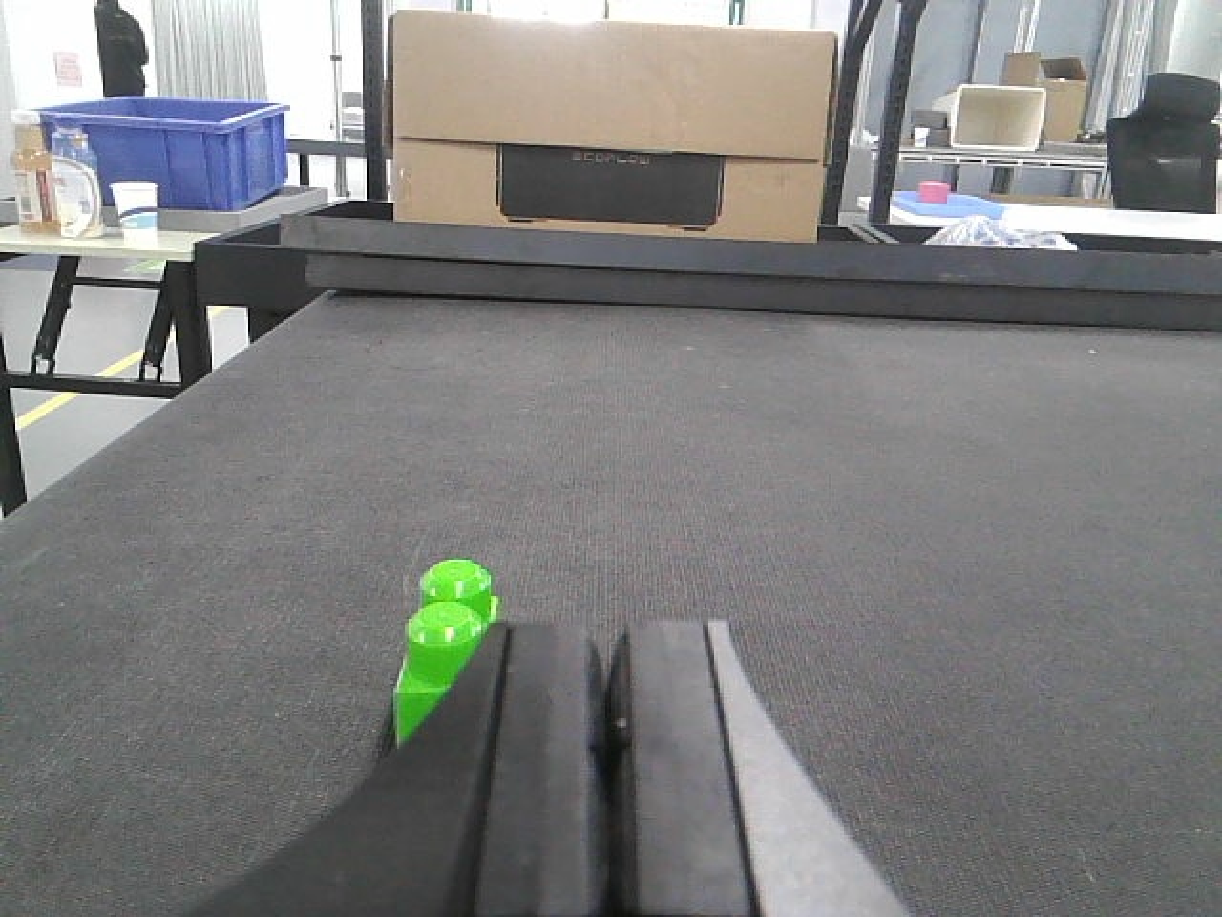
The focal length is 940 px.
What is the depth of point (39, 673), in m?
0.37
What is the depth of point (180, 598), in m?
0.43
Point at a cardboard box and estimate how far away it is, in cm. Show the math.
Location: (611, 115)
Edge pixels: (389, 115), (828, 138)
Size in the image = √((828 − 389)² + (138 − 115)²) = 440 px
Real size ≈ 45.7 cm
Distance = focal length × real size / size in the image = 940 × 45.7 / 440 = 97.6 cm
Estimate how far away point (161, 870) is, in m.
0.28
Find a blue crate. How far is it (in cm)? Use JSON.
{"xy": [163, 149], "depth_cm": 147.0}
